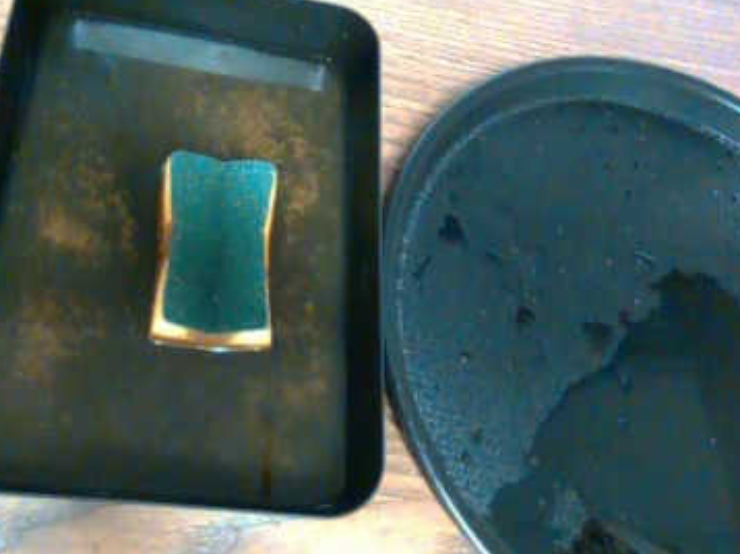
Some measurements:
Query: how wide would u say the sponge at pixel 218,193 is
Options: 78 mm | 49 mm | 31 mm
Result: 49 mm
